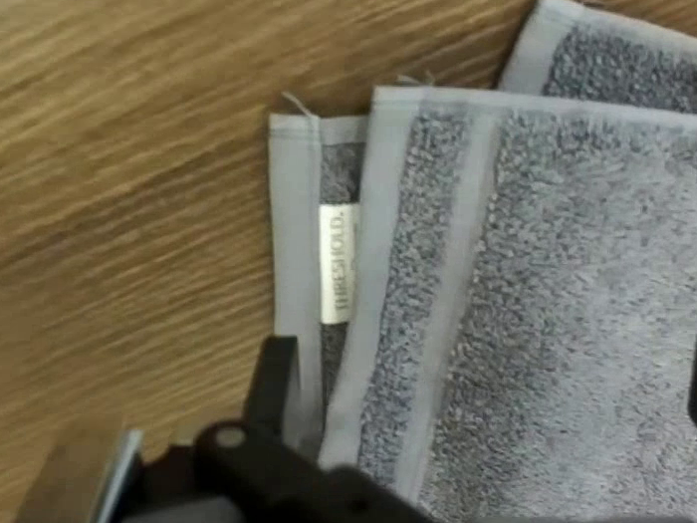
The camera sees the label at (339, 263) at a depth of twenty-five centimetres.
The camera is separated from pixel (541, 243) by twenty-five centimetres.
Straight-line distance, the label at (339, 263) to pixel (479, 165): six centimetres.
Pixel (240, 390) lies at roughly twenty-seven centimetres from the camera.
